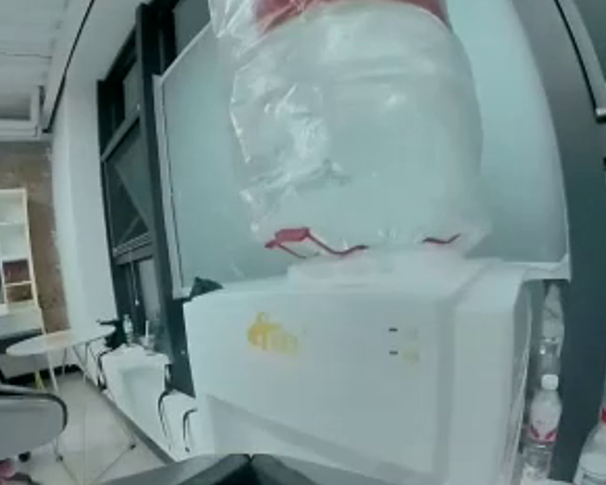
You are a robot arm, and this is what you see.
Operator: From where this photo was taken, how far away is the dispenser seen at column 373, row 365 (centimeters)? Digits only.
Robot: 17.5
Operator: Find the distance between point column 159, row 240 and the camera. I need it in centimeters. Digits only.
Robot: 158.6
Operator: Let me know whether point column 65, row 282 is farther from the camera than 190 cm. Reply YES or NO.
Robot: YES.
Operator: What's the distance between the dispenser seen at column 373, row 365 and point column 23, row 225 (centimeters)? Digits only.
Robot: 338.0
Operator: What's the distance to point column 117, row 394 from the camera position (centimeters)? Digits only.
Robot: 152.0
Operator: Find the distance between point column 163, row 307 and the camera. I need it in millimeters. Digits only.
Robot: 1555
